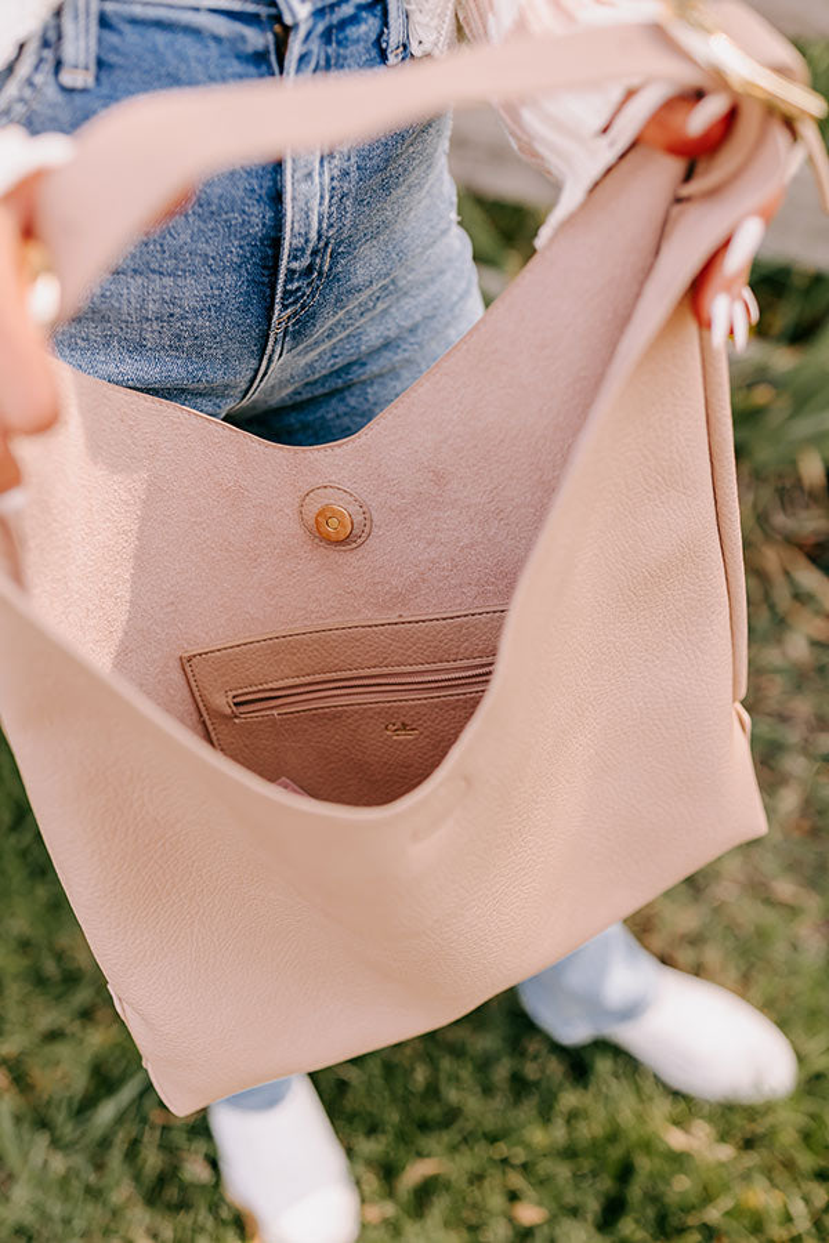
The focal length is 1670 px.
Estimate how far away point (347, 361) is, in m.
0.953
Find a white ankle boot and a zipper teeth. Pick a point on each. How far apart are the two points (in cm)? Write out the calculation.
White ankle boot: at (709, 1043), depth ≈ 123.4 cm
Zipper teeth: at (359, 689), depth ≈ 92.5 cm
Difference in the image plane ≈ 37.0 cm
Depth difference = 123.4 − 92.5 = 30.9 cm
Total distance = √(difference in the image plane² + depth difference²) = √(37.0² + 30.9²) = 48.2 cm
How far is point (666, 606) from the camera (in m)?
0.843
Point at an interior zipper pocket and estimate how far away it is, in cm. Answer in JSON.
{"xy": [347, 699], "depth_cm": 92.7}
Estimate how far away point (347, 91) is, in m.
0.658
